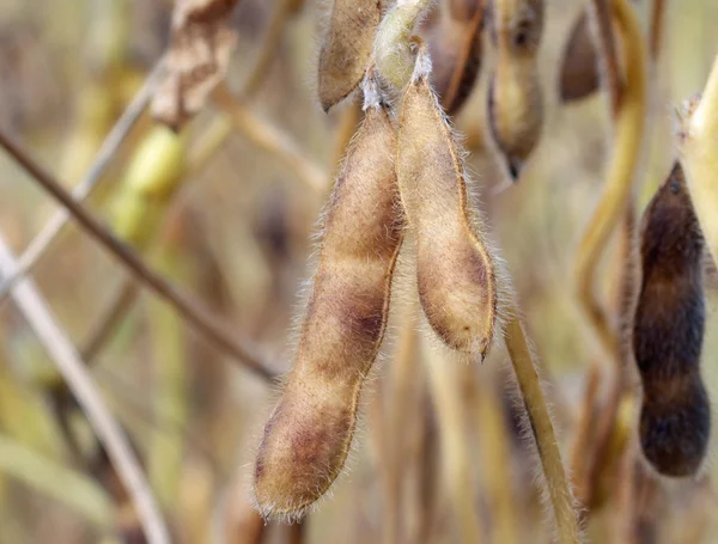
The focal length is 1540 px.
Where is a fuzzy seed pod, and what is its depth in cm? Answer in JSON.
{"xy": [336, 325], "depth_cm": 17.6}
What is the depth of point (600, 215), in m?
0.23
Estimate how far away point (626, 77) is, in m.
0.22
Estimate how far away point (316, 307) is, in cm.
17.8
